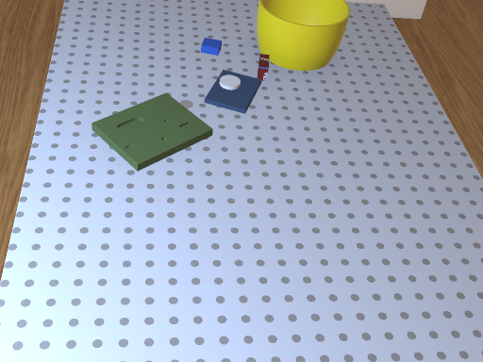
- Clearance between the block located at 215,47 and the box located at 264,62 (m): 0.09
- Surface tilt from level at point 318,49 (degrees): 84
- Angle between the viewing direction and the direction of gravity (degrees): 48
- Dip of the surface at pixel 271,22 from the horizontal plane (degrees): 89
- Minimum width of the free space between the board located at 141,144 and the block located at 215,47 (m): 0.18
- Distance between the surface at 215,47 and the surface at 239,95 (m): 0.16
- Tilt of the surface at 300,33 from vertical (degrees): 1
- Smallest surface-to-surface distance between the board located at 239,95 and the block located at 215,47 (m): 0.06
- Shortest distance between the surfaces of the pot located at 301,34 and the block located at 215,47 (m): 0.08
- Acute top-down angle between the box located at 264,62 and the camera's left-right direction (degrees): 86
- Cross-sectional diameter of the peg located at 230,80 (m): 0.04
